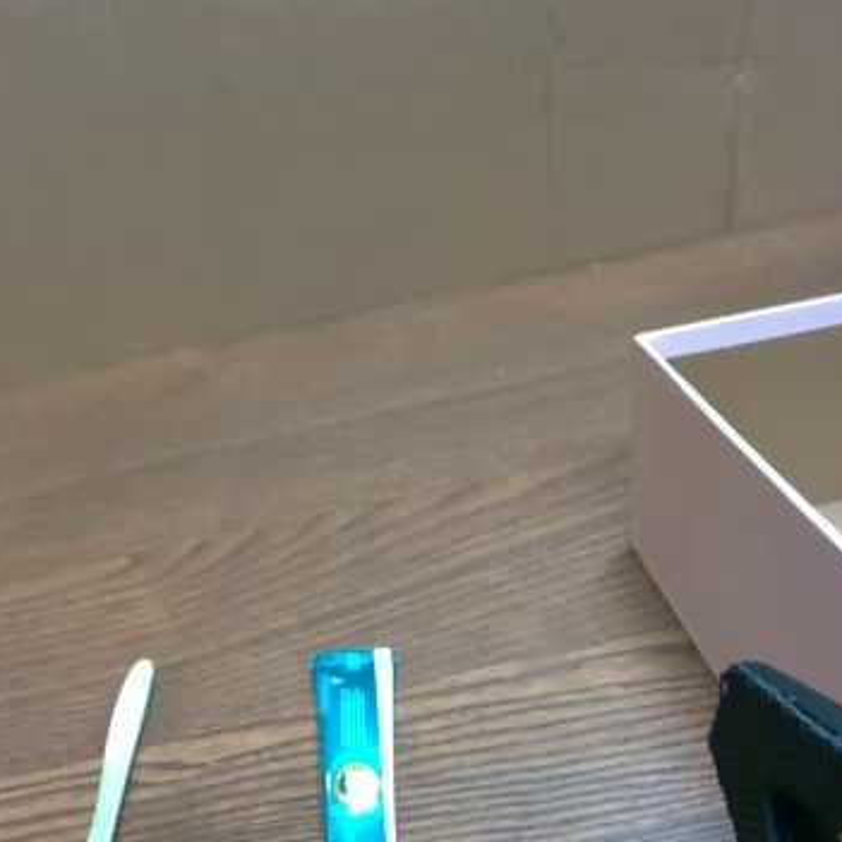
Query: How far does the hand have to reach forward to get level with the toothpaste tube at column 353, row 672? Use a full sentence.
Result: To be level with the toothpaste tube, the gripper must still advance 6.1 inches.
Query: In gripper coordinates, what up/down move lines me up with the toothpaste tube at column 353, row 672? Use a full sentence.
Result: The TCP, moving up or down in the gripper's own frame to center on the toothpaste tube at column 353, row 672, needs to go 5.9 inches down.
